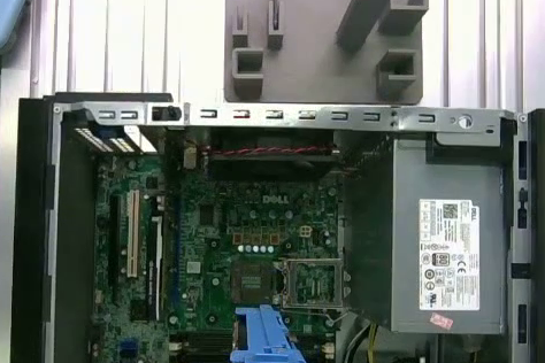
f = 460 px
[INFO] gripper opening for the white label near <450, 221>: 4.2 centimeters
